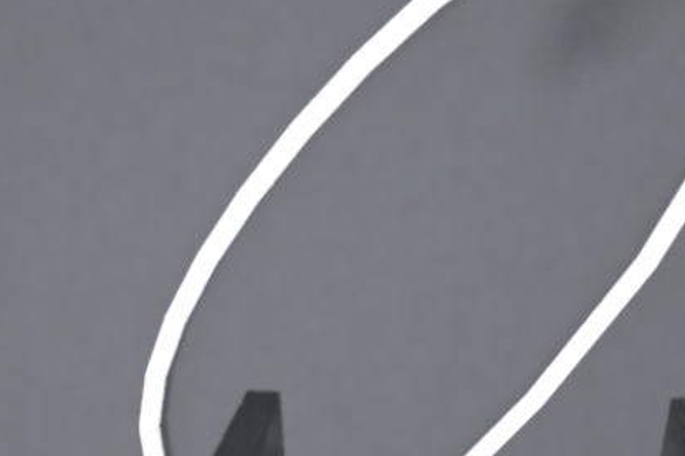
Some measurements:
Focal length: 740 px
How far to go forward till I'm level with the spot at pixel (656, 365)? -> 11.2cm
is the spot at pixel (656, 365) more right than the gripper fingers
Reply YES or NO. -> YES
